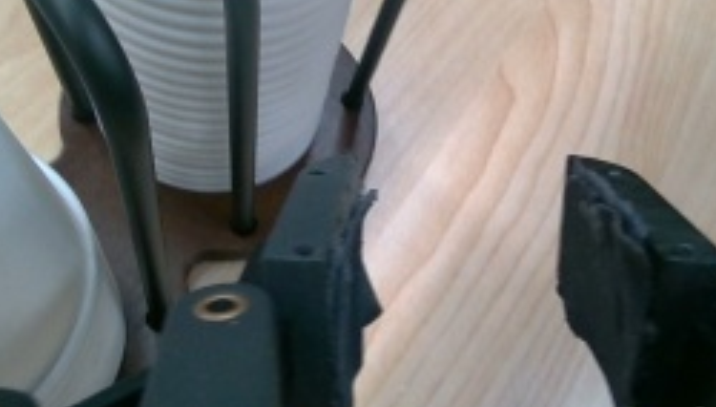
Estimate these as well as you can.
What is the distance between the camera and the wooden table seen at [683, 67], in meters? Close to 0.296 meters.
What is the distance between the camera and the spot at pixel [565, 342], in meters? Close to 0.219 meters.
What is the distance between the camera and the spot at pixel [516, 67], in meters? Close to 0.273 meters.
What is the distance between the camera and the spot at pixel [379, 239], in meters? Close to 0.223 meters.
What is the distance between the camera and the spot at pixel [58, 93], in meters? Close to 0.224 meters.
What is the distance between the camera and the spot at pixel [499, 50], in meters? Close to 0.276 meters.
